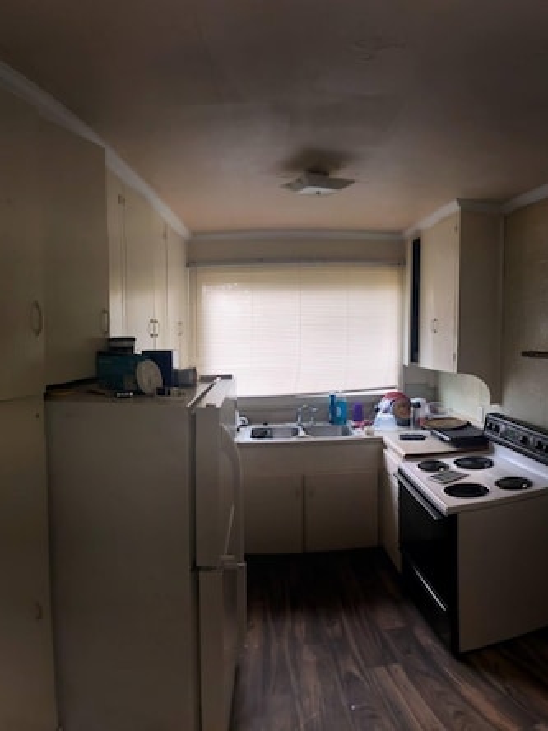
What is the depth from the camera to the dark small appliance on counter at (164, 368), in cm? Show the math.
Opposite edges: (165, 349), (165, 386)
True size across the view ≈ 14.7 cm
Size in the image = 386 - 349 = 37 px
Focal length ≈ 450 px
Depth = focal length * true size / size in the image = 450 * 14.7 / 37 = 178.8 cm
